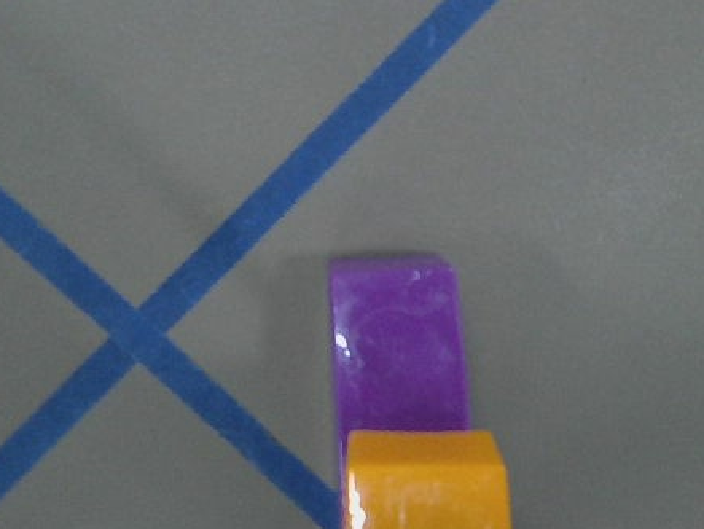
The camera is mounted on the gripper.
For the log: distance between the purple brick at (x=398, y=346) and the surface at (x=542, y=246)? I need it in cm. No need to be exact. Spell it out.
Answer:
Five centimetres.
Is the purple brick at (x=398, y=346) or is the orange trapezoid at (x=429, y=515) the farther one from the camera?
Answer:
The purple brick.
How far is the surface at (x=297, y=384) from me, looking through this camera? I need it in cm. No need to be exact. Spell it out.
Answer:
Twenty centimetres.
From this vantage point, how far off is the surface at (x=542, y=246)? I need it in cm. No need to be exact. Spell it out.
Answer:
Twenty centimetres.
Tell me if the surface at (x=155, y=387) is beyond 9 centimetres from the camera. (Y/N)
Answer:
Y.
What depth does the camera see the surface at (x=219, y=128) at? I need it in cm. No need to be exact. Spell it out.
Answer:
Nineteen centimetres.
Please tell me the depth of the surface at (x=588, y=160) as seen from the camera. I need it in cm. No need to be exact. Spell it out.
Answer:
Nineteen centimetres.
